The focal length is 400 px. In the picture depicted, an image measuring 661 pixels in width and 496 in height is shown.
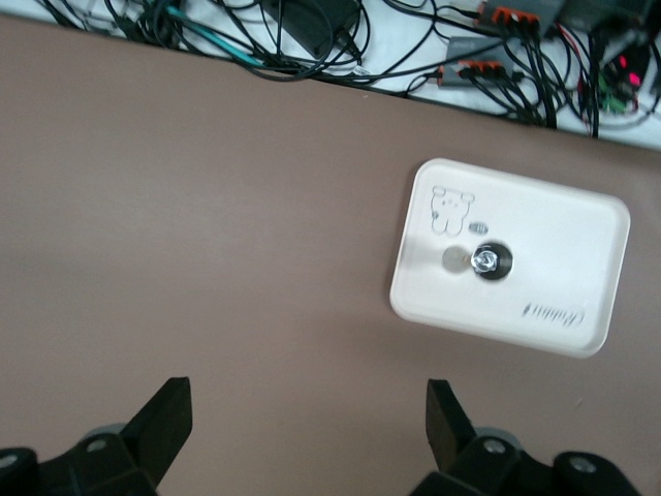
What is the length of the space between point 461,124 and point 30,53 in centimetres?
58.9

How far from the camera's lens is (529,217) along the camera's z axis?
21.87 inches

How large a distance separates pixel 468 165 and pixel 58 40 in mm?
580

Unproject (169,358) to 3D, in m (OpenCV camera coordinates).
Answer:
(-0.222, 0.143, 0.540)

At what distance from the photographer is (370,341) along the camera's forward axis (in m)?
0.550

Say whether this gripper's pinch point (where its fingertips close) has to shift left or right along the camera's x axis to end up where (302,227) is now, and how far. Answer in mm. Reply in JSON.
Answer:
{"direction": "left", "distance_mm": 33}

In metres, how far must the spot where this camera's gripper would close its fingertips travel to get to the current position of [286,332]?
0.389

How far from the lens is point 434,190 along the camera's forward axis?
55.1cm

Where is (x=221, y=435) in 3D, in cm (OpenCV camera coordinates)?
(-15.3, 25.0, 54.4)

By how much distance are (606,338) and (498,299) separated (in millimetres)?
168

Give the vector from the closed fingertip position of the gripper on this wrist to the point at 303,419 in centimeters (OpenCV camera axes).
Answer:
(-3.2, 16.6, 38.3)

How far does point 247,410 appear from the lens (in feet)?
1.788

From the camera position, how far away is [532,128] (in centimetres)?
55.7

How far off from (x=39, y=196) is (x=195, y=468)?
1.391 feet

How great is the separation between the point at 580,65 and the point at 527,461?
0.625m

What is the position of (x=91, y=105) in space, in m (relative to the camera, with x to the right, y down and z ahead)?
(-0.327, -0.198, 0.535)

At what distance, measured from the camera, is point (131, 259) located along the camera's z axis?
0.538m

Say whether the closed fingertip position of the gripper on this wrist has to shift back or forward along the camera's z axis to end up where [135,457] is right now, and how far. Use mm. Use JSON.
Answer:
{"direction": "back", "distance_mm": 53}

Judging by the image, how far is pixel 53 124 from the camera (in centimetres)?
53.3

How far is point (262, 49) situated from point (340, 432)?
21.17 inches

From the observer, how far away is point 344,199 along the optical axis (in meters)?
0.548

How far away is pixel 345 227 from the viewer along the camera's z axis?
0.548m
